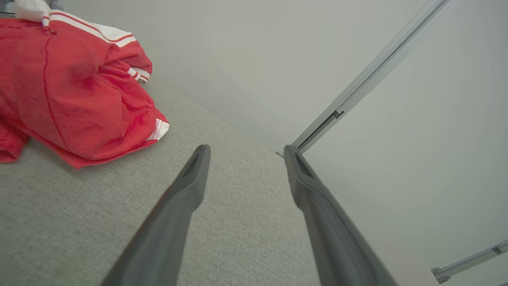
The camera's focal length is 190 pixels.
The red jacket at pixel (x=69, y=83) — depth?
Around 14.8 centimetres.
